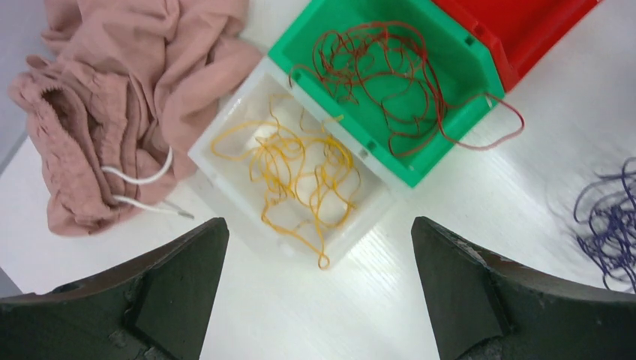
Would you say the claw sits to the right of the white drawstring located at [138, 181]? Return a boolean.
true

Is the pink cloth located at [118, 101] positioned on the right or on the left of the red bin located at [520, 26], as seen in the image?
left

quick one: in the image, would the white drawstring located at [138, 181] go down or up to get to the pink cloth located at [118, 101]?
up

If someone slid the white drawstring located at [138, 181] over to the red bin located at [520, 26], would it travel up or down in the frame?
up

